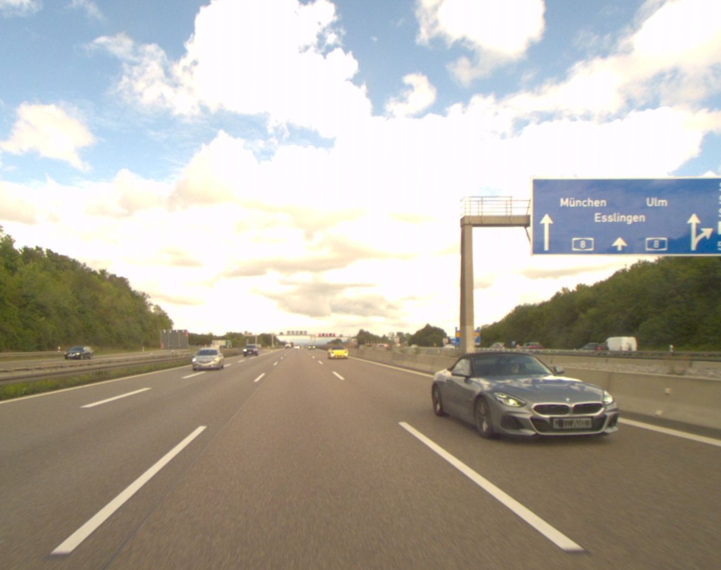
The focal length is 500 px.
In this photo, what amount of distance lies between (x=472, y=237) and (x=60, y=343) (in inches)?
2275

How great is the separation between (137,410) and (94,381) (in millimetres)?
11885

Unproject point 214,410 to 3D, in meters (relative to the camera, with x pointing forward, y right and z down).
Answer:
(12.21, -3.84, 3.25)

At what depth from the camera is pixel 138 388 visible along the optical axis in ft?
61.4

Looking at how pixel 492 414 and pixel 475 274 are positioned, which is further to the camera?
pixel 475 274

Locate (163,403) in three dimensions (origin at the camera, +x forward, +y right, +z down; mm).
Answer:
(13662, -5830, 3474)

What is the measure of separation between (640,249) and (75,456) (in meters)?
28.4

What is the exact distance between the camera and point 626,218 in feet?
93.3

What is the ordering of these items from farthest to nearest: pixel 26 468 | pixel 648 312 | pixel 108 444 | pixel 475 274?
pixel 648 312 > pixel 475 274 > pixel 108 444 > pixel 26 468

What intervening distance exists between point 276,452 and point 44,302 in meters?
67.0

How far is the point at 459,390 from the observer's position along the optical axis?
1020 cm

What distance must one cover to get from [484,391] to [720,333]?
6836cm

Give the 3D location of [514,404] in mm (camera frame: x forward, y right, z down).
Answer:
(10193, 2928, 2422)

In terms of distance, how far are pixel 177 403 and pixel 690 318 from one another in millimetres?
73495

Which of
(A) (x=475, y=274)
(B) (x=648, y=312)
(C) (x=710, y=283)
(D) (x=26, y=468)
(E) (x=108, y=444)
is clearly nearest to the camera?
(D) (x=26, y=468)

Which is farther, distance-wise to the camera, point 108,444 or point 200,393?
point 200,393

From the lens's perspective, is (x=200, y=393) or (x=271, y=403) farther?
(x=200, y=393)

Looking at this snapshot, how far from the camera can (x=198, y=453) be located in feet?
23.8

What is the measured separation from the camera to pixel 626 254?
92.6 ft

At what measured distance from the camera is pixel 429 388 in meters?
11.0

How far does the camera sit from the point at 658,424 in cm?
957

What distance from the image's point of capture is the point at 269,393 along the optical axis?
1622 cm

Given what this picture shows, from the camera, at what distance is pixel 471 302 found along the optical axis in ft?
88.8
